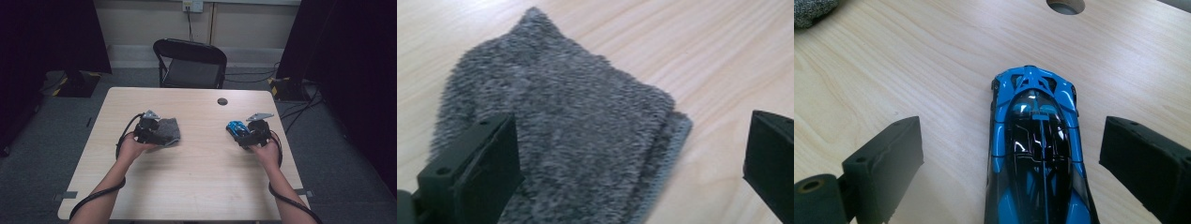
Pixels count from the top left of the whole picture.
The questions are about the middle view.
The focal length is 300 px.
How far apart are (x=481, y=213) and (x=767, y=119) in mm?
81

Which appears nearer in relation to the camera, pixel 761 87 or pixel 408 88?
pixel 408 88

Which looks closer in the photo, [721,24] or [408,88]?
[408,88]

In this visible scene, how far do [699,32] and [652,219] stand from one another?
0.141m

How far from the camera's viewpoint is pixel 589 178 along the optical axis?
0.457 feet

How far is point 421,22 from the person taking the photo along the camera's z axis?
8.09 inches

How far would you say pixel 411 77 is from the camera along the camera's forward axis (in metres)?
0.185

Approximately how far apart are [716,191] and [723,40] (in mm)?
114

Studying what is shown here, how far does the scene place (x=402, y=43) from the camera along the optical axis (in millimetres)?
196

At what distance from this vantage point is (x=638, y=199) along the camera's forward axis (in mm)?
144

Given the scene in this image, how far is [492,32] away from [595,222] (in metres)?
0.144

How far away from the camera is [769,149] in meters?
0.083

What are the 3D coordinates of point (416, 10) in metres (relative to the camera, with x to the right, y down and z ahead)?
(-0.124, -0.071, 0.210)

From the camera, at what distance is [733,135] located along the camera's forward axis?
7.20 inches

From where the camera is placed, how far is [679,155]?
0.174 meters

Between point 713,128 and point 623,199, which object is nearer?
point 623,199

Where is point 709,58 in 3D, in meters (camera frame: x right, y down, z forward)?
(0.080, -0.038, 0.210)

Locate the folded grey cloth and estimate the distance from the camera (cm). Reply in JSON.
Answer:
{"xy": [566, 136], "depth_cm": 14.5}
